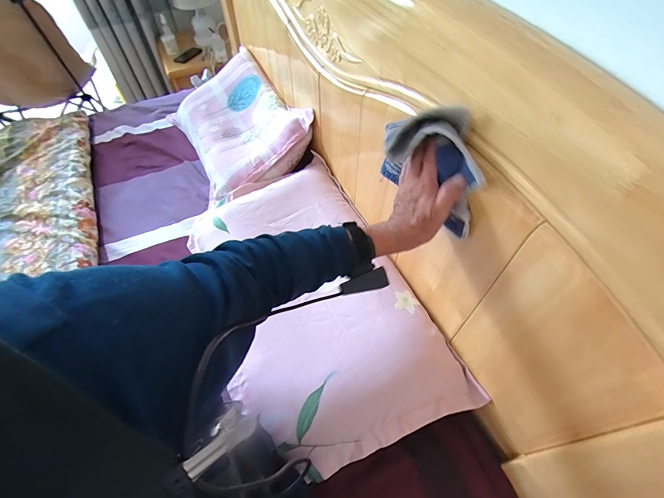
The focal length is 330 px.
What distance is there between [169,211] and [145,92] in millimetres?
1547

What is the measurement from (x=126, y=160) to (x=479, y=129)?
1.248 meters

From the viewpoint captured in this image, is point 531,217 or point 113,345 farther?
point 531,217

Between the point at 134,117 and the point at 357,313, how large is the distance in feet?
4.128

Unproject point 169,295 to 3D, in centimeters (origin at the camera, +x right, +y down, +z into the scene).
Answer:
(-11.1, 3.2, 22.3)

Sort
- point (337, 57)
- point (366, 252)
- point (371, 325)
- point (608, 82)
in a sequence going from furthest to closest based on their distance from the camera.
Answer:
point (337, 57) → point (371, 325) → point (366, 252) → point (608, 82)

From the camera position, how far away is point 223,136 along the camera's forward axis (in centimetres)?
109.6

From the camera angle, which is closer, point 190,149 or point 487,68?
point 487,68

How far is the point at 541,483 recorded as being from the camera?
486mm

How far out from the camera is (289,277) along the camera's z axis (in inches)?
15.30

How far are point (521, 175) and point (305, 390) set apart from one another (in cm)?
47.3

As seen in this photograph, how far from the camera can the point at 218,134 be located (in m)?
1.101

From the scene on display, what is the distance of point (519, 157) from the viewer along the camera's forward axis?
36.7cm

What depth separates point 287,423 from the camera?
0.562 m

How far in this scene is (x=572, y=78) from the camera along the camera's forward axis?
0.302 metres

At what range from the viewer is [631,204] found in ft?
0.925

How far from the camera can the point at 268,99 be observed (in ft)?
3.593

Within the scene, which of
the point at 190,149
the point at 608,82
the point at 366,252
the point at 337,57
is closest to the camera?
the point at 608,82

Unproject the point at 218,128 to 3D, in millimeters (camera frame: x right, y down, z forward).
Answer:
(-384, -406, 1109)

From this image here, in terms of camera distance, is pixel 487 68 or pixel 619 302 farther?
pixel 487 68

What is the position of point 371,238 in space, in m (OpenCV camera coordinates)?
(0.055, -0.015, 0.453)

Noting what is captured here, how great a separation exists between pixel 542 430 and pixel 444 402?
0.483ft

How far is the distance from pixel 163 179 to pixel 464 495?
1.139 m
